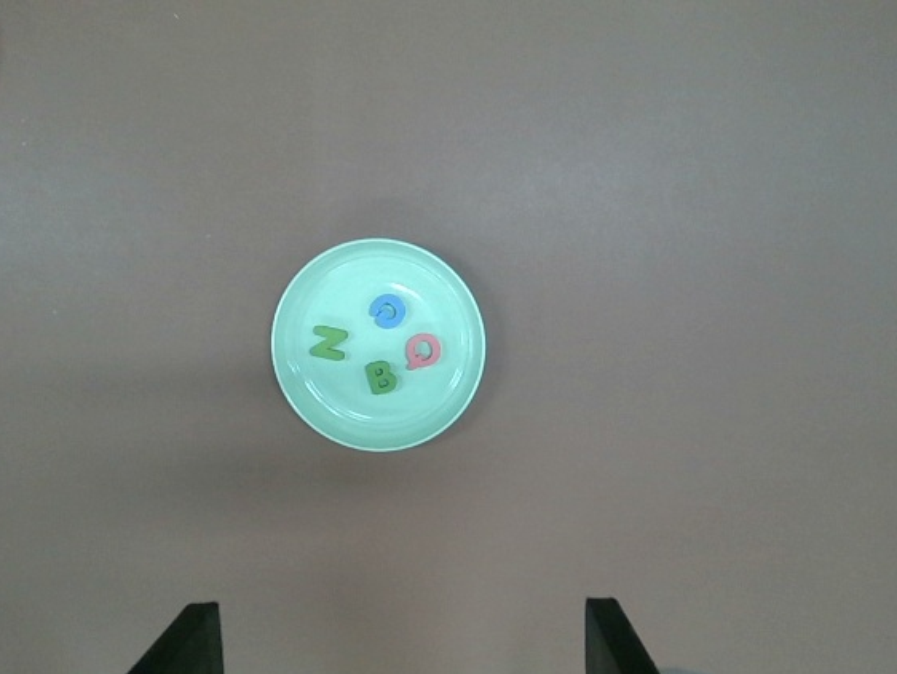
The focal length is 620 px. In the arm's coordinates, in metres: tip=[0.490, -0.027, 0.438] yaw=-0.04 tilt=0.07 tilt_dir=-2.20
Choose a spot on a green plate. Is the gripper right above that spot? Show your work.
Green plate: at (379, 339)
Spot straight below the gripper: (446, 367)
Error right in the picture ≈ -0.064 m
Error up in the picture ≈ 0.028 m
Picture right, in the arm's axes = (cos(yaw), sin(yaw)) = (cos(-0.04), sin(-0.04)) = (0.999, -0.040)
Picture up, in the arm's axes = (-sin(yaw), cos(yaw)) = (0.040, 0.999)
Move = error right * picture right + error up * picture up = -0.064 * (0.999, -0.040) + 0.028 * (0.040, 0.999) = (-0.063, 0.031) m
New position = tip + move = (0.490, -0.027) + (-0.063, 0.031) = (0.427, 0.004) m
Distance to move = sqrt((-0.063)^2 + 0.031^2) = 0.070 m
Lined up (within 0.02 m)? 0.070 >= 0.02, so no
